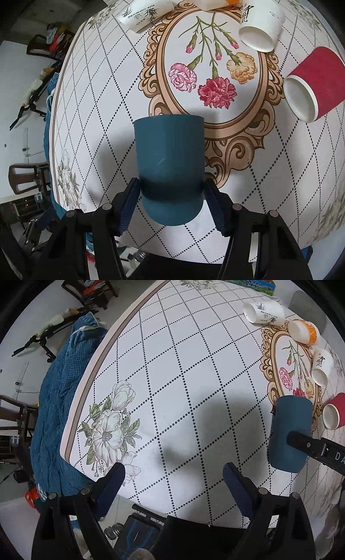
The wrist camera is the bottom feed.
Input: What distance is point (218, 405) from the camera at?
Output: 19.2 centimetres
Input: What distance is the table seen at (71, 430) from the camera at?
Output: 22.2 centimetres
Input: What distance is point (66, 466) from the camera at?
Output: 58.1 centimetres
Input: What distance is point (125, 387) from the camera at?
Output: 21.3 centimetres
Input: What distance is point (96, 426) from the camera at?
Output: 21.5 centimetres
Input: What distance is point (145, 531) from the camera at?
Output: 77.1 centimetres
